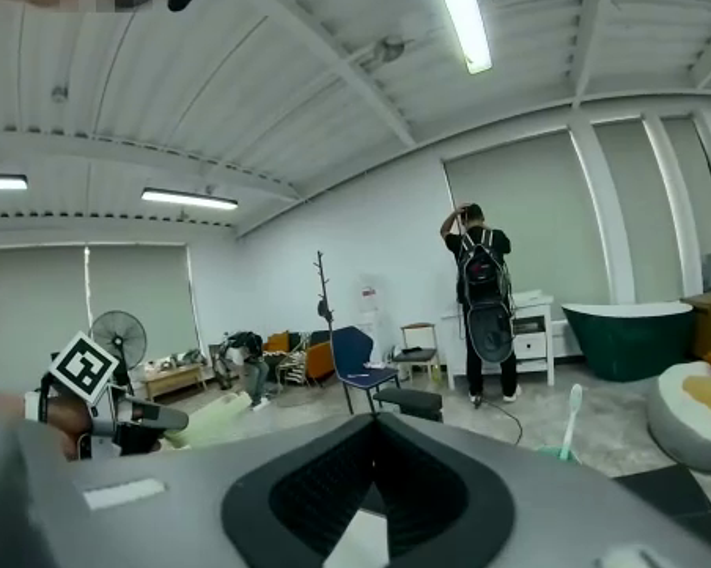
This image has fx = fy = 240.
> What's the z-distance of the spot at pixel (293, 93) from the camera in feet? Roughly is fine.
6
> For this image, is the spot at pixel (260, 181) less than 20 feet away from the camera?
Yes.
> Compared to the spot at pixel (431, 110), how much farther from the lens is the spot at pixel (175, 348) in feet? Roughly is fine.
4
